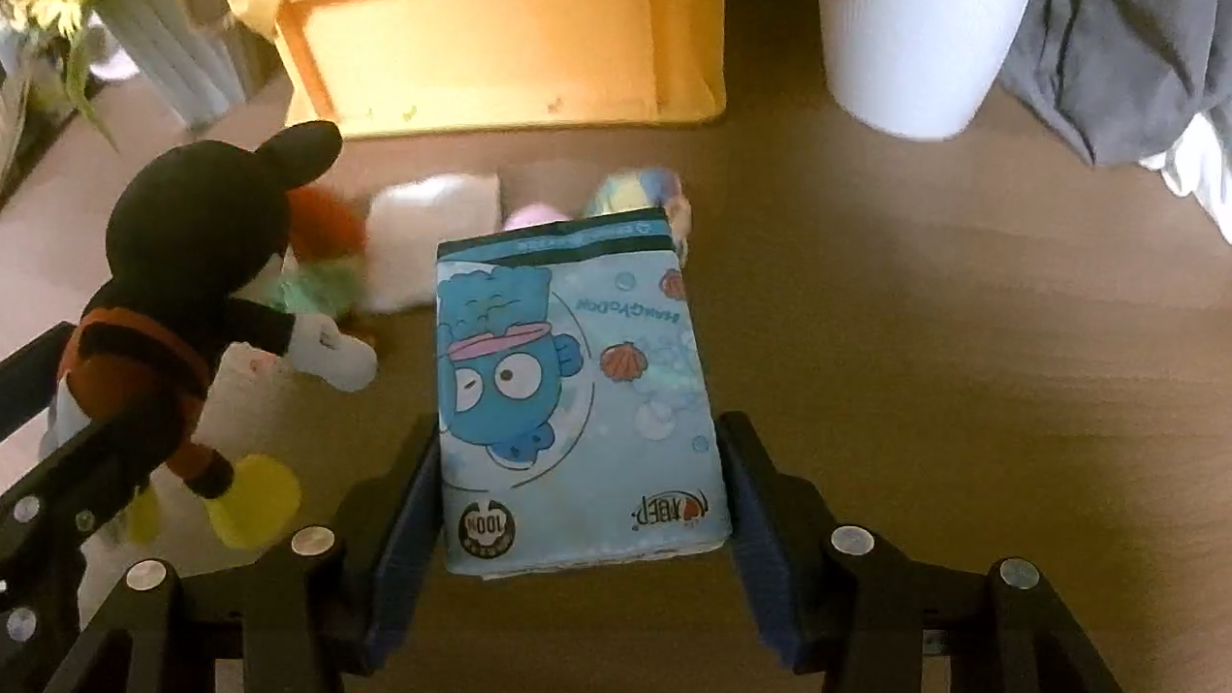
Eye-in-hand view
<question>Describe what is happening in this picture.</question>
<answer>A black gripper holds a light blue cartoon-printed pack above a brown table, with a plush toy on the left and a yellow container and a white container behind.</answer>
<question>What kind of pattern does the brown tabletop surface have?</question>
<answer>It has a wood-grain pattern of fine streaks.</answer>
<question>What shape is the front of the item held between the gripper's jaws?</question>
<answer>Its front is roughly rectangular.</answer>
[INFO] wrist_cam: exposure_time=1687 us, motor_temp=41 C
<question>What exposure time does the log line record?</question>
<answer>1687 us</answer>
<question>How far apart, point to point, are the wooden table seen at column 1006, row 375 and the blue tissue pack seen at column 571, row 386 (millimetres)? Just the number.</question>
<answer>219</answer>
<question>Determine whether the blue tissue pack seen at column 571, row 386 is narrower than 32 mm.</question>
<answer>Nope</answer>
